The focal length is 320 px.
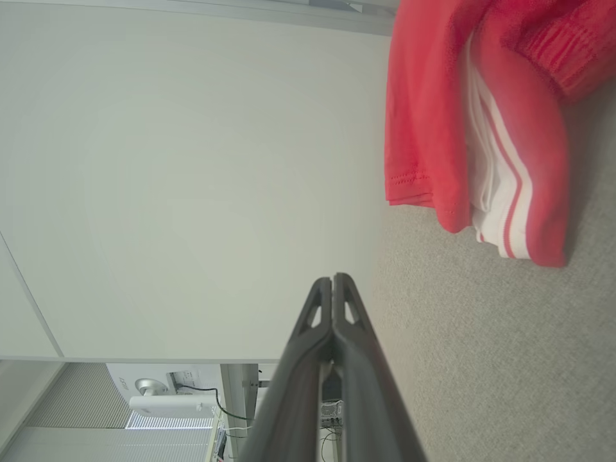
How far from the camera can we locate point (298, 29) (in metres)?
0.661

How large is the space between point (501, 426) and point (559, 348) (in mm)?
72

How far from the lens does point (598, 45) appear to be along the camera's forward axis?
111 millimetres

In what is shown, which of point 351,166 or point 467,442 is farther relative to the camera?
point 351,166

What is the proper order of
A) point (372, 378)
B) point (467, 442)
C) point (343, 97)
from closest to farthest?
point (372, 378) < point (467, 442) < point (343, 97)

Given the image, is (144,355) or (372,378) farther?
(144,355)

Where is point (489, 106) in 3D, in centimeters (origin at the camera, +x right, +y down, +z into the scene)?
(9.0, -6.2, 15.4)

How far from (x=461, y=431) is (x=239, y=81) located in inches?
26.41

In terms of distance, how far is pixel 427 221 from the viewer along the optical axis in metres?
0.291

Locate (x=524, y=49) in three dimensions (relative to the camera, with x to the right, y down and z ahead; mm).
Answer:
(89, -75, 127)

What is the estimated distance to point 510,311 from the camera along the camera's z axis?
0.574 ft

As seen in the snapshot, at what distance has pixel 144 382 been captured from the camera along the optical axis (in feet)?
4.030

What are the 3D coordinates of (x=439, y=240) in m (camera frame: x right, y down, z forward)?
(0.112, 0.008, 0.264)

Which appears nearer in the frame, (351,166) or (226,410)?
(351,166)

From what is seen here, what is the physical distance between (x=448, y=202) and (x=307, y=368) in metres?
0.143

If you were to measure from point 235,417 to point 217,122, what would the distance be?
1.094 metres

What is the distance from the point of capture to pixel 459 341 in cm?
22.3

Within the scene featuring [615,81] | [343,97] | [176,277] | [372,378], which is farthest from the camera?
[176,277]

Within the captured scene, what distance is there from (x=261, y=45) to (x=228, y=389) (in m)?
1.109

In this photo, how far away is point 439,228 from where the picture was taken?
264 mm

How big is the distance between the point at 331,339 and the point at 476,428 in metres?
0.195

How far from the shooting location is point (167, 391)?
4.101 feet

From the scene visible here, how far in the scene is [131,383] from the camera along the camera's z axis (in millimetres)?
1233
